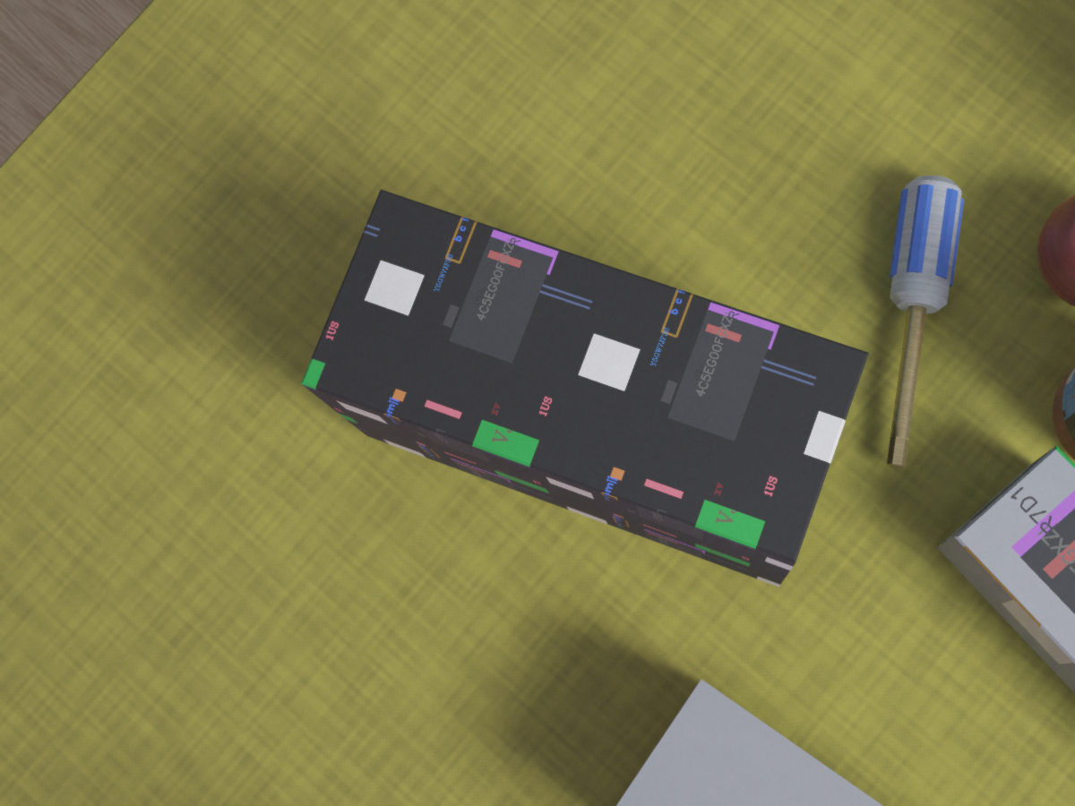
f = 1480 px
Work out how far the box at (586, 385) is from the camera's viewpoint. Maybe 17.5 in.
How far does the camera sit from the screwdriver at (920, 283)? Roughly 20.3 in from the viewpoint.
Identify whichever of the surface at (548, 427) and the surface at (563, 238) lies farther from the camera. The surface at (563, 238) is farther.
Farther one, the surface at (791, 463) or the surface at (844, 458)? The surface at (844, 458) is deeper.
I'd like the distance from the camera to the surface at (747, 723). The surface at (747, 723) sits about 18.1 in away.
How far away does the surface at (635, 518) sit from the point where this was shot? I'd say 18.7 in.
